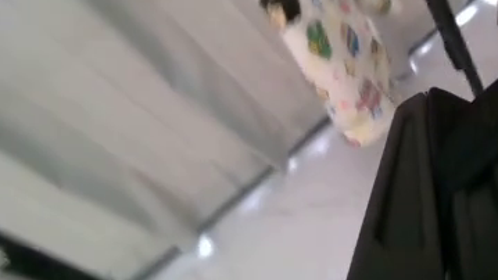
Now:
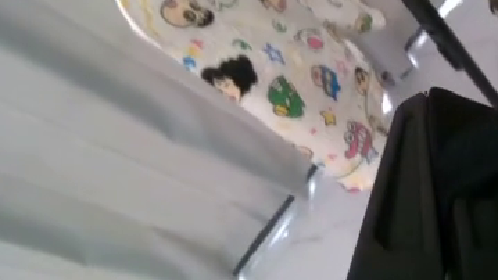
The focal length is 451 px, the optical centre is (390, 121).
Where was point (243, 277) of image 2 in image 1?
[207, 237]
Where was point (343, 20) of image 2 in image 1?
out of view
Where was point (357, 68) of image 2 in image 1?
[373, 39]
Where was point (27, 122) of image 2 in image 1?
[40, 37]
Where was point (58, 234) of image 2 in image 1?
[41, 152]
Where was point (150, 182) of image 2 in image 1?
[140, 122]
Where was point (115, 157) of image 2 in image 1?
[114, 90]
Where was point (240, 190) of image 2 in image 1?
[223, 151]
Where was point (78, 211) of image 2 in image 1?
[65, 134]
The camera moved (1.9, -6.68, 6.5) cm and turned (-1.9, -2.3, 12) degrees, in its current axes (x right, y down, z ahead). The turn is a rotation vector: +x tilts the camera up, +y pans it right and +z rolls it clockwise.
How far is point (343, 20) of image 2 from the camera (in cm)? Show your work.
Match in image 1: out of view, so can't triangulate
Depth ≈ 66.4 cm
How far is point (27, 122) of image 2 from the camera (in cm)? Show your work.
Match in image 1: (40, 37)
Lens distortion: too large to triangulate
Depth ≈ 104.1 cm
